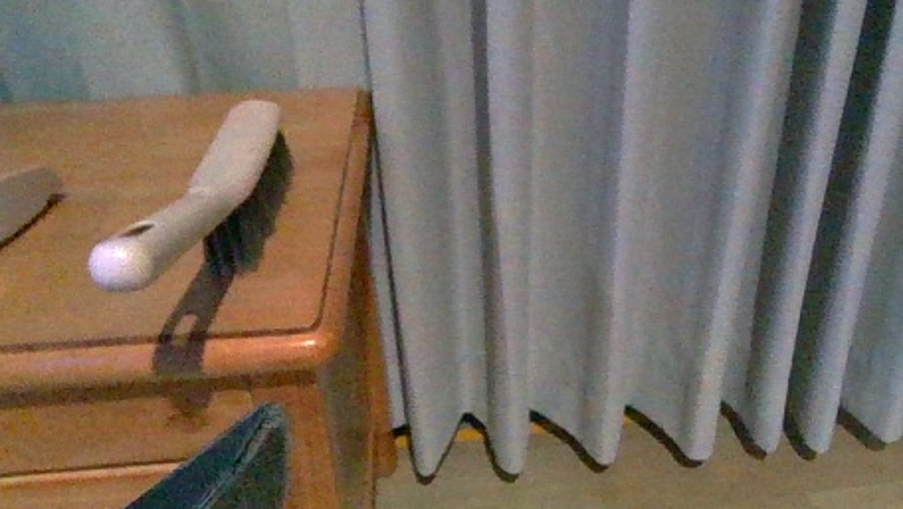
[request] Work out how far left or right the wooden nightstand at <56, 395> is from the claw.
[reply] Best guess: 27.6 cm left.
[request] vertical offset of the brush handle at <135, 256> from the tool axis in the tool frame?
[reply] Move 8.9 cm down.
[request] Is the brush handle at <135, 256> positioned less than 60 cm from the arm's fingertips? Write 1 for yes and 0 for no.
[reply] 1
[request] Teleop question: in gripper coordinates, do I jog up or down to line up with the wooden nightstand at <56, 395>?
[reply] Move the gripper down.
